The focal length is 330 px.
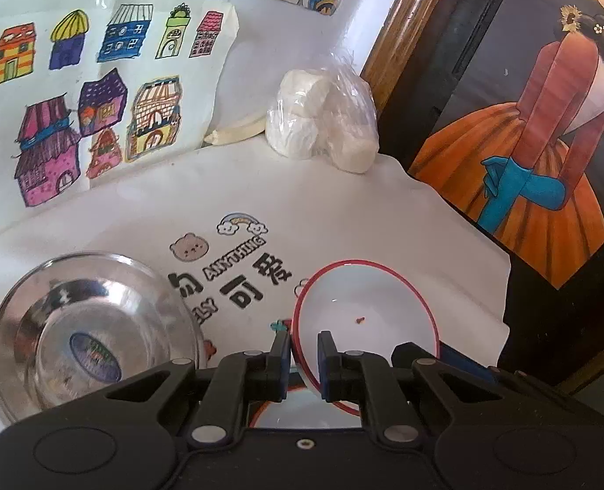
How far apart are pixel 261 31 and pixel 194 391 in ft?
1.53

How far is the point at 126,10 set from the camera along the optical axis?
0.21 metres

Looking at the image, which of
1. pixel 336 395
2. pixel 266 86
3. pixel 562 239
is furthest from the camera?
pixel 562 239

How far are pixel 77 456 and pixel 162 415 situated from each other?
2.3 centimetres

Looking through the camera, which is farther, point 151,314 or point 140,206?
point 140,206

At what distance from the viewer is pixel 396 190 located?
57.1 centimetres

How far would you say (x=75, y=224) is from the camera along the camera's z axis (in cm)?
27.0

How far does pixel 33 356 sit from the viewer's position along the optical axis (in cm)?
16.3

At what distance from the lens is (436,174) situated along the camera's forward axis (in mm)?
845

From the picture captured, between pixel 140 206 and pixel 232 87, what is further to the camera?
pixel 232 87

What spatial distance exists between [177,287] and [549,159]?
0.87m

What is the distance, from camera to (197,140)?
1.417 ft

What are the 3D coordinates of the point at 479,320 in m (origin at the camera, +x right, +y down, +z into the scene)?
(0.236, 0.099, 0.385)

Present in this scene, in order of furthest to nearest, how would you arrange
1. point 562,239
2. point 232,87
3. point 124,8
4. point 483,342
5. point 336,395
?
1. point 562,239
2. point 232,87
3. point 483,342
4. point 124,8
5. point 336,395

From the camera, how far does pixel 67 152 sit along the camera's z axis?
0.26 m

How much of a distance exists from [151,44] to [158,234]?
0.20 m

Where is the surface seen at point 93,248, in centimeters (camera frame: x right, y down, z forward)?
(-19.5, 0.1, 26.4)

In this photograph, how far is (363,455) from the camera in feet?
0.17

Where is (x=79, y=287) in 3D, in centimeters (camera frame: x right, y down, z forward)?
(-17.2, 3.1, 21.0)

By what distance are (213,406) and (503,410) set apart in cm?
6.7

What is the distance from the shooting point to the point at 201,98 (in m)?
0.39

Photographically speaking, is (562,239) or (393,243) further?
(562,239)

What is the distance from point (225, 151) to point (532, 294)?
935 millimetres
